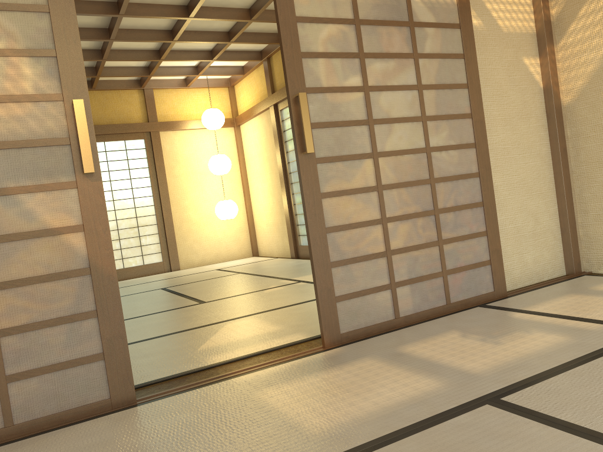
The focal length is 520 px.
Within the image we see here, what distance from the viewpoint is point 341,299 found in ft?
8.88

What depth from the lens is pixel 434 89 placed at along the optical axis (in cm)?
305

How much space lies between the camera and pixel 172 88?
27.5 feet

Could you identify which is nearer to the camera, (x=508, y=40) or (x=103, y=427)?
(x=103, y=427)

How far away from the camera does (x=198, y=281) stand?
21.0 feet

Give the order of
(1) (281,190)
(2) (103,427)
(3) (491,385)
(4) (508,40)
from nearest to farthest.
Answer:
(3) (491,385)
(2) (103,427)
(4) (508,40)
(1) (281,190)

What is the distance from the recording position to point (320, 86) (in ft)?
8.85

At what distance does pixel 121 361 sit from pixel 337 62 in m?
1.80

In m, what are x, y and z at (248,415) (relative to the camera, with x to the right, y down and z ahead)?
(-0.19, 0.69, 1.90)

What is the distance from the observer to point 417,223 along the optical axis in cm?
296

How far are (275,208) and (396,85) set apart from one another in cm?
523

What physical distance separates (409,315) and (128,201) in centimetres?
616

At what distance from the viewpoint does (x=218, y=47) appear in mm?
6943

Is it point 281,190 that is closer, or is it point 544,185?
point 544,185

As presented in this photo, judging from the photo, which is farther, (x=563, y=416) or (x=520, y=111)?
(x=520, y=111)

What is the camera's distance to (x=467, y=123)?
10.4ft

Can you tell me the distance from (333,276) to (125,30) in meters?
4.68

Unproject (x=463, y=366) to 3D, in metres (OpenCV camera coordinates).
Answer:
(0.65, 0.56, 2.09)

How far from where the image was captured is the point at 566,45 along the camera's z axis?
353 cm

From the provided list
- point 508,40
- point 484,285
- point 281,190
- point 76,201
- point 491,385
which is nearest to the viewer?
point 491,385

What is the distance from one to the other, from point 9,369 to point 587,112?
3.61 m

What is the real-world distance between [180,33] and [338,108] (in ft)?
13.1

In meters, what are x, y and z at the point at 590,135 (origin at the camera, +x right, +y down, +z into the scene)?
(1.93, -0.60, 3.48)
